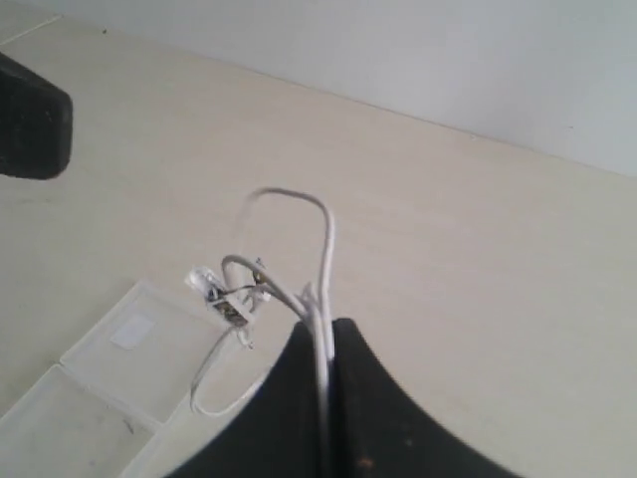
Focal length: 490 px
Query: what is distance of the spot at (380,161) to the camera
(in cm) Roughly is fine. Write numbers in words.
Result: Fifty-nine centimetres
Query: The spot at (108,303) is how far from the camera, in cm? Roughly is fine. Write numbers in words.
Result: Forty-five centimetres
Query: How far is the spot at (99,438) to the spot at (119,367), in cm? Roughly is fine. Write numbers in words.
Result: Six centimetres
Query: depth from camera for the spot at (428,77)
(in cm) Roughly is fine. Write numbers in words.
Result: Sixty centimetres
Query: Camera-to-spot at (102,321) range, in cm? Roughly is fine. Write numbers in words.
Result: Forty-four centimetres
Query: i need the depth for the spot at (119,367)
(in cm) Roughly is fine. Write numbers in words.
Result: Forty centimetres
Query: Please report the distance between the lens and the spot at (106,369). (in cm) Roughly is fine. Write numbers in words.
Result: Forty centimetres
